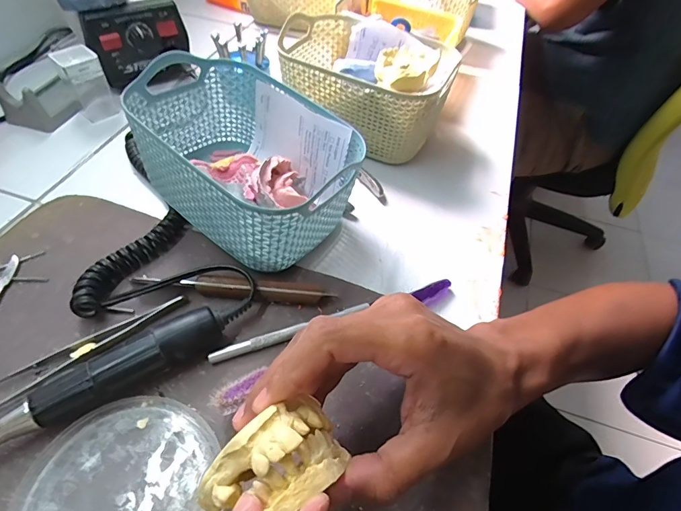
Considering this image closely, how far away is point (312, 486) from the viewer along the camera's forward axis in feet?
0.505

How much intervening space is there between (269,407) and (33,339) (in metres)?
0.198

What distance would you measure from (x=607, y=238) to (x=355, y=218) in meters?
1.354

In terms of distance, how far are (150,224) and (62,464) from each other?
18.0cm

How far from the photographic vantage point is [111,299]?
0.885ft

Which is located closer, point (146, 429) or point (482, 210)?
point (146, 429)

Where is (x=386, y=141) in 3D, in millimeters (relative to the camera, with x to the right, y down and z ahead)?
(44, -108, 373)

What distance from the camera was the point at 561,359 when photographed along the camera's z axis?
246mm

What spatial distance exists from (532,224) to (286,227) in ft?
4.021

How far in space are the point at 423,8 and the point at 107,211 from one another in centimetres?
45.4

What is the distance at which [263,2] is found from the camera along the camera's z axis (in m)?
0.544

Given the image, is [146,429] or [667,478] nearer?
[146,429]

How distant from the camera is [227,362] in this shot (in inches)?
10.27

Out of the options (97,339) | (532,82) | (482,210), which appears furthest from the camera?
(532,82)

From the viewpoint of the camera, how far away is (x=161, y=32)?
42.7 centimetres

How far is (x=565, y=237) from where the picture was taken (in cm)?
131.8

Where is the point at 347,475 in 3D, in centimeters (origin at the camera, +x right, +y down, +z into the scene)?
(0.3, 9.5, 16.9)

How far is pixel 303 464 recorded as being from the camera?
0.162 meters

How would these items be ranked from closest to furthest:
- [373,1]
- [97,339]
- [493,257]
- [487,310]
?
[97,339]
[487,310]
[493,257]
[373,1]

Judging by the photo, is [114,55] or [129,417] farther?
[114,55]

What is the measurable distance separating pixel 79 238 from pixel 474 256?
1.066 feet

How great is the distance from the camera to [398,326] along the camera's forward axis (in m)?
0.174

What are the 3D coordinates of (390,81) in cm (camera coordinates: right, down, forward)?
(4.5, -15.5, 35.0)
